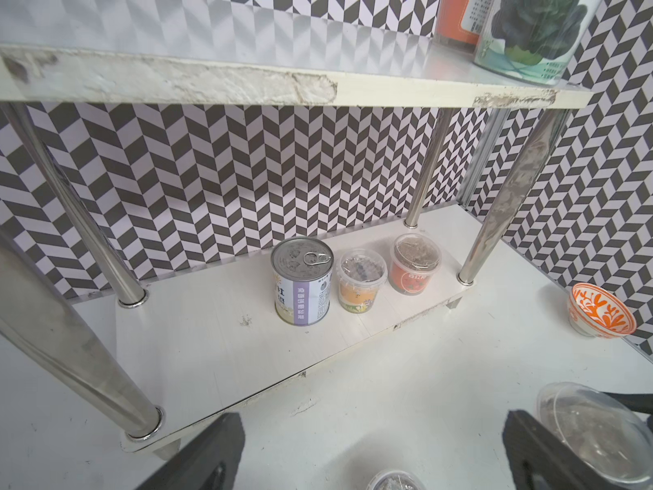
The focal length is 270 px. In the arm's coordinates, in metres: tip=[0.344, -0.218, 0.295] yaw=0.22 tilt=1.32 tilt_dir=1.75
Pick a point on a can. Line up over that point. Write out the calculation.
Can: at (303, 257)
Spot straight below the gripper: below the image
Offset right in the image ≈ -0.049 m
Offset up in the image ≈ 0.214 m
Image right, in the arm's axes = (cos(yaw), sin(yaw)) = (cos(0.22), sin(0.22)) = (0.976, 0.218)
Image up, in the arm's axes = (-sin(yaw), cos(yaw)) = (-0.218, 0.976)
Move = offset right × image right + offset up × image up = -0.049 × (0.976, 0.218) + 0.214 × (-0.218, 0.976) = (-0.094, 0.198) m
Goal = tip + move = (0.344, -0.218) + (-0.094, 0.198) = (0.250, -0.020) m
Length of the move = √((-0.094)² + 0.198²) = 0.219 m
Lined up to begin with (within 0.02 m)? 0.219 ≥ 0.02, so no
